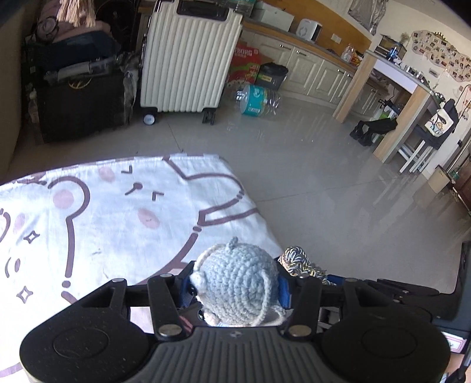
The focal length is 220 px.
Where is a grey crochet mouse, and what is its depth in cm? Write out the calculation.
Location: (234, 277)
Opposite edges: (197, 292), (277, 277)
Apparent size = √((277 − 197)² + (292 − 277)²) = 81 px
True size ≈ 4.5 cm
Depth = focal length × true size ÷ apparent size = 220 × 4.5 ÷ 81 = 12.2 cm
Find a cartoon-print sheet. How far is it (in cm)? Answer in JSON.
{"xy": [77, 228], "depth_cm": 28.9}
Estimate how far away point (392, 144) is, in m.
1.269
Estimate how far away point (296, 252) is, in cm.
21.0
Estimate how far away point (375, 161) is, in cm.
134.5
